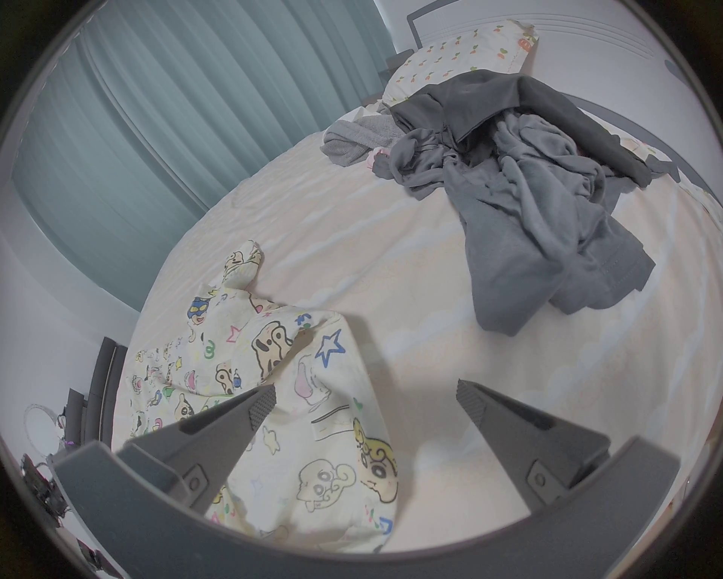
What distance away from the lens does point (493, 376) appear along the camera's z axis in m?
0.10

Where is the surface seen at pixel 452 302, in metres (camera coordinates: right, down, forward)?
(0.067, 0.009, 0.133)

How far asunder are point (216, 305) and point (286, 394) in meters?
0.12

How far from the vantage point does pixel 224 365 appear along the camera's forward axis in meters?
0.16

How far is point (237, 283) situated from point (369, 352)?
216 mm

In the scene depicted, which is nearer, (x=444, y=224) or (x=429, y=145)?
(x=444, y=224)

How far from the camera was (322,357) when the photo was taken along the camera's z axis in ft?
0.39

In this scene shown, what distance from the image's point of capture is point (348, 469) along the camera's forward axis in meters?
0.10

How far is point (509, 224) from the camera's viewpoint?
0.10 metres

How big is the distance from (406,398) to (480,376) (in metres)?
0.05

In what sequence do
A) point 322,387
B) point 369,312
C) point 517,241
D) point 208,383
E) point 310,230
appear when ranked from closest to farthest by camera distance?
1. point 517,241
2. point 322,387
3. point 369,312
4. point 208,383
5. point 310,230

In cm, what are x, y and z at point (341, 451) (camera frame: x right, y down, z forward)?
(-1.2, 10.6, 10.5)

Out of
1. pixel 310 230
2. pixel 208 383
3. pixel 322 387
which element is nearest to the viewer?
pixel 322 387

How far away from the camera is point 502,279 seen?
10.2 cm

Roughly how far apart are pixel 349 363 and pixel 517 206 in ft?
0.48

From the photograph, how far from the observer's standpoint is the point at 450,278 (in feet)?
0.47

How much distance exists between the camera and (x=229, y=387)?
15.5 centimetres

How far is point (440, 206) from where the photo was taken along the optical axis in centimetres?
18.8

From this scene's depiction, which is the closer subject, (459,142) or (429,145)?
(459,142)

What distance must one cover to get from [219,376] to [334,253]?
0.18 metres

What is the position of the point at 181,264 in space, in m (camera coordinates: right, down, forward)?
(-0.679, -0.096, 0.572)

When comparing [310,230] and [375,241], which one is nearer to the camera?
[375,241]

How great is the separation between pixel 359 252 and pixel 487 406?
0.557 feet
